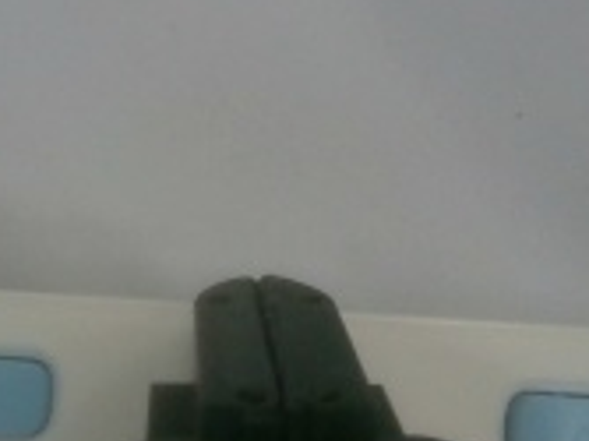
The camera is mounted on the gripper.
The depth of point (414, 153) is 0.149 m.
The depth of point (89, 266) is 0.138 m.
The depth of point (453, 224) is 0.147 m.
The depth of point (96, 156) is 0.142 m.
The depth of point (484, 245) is 0.147 m.
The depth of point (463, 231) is 0.147 m.
